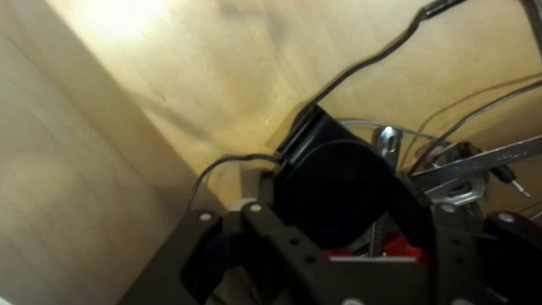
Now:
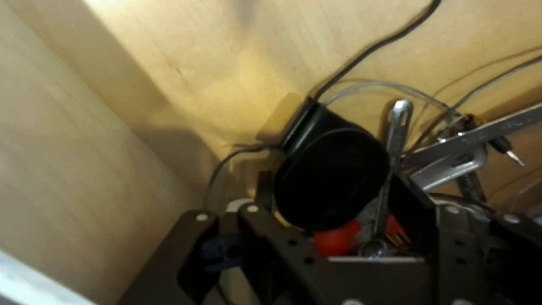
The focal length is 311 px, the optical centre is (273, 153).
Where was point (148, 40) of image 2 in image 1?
[135, 70]
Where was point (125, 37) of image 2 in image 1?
[114, 67]
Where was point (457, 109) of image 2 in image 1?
[446, 136]
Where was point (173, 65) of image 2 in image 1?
[158, 93]
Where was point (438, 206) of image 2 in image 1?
on the gripper
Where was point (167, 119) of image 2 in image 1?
[153, 144]
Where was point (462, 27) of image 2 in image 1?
[442, 55]
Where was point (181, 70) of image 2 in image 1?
[166, 98]
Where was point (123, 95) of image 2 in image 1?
[111, 121]
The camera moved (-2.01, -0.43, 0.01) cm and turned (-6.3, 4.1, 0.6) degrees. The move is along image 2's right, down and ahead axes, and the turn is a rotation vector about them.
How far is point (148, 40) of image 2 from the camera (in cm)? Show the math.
Same point in image 1: (135, 70)
Lens distortion: small
With the camera's turn undone = (135, 70) rotated by (6.3, -4.1, -0.6) degrees = (100, 30)
Shift in x = 100 - 148 = -48 px
Pixels from centre = 100 - 273 = -173 px
Depth = (focal length * move right - pixels from centre * move ahead) / shift = (311 * (-2.01) - (-173) * 0.01) / (-48) = (-625.11 - (-1.73)) / (-48) = -623.38 / (-48) = 13.0 cm
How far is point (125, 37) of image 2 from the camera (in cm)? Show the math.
Same point in image 1: (114, 67)
Lens distortion: small
With the camera's turn undone = (114, 67) rotated by (6.3, -4.1, -0.6) degrees = (77, 26)
Shift in x = 77 - 125 = -48 px
Pixels from centre = 77 - 273 = -196 px
Depth = (focal length * move right - pixels from centre * move ahead) / shift = (311 * (-2.01) - (-196) * 0.01) / (-48) = (-625.11 - (-1.96)) / (-48) = -623.15 / (-48) = 13.0 cm
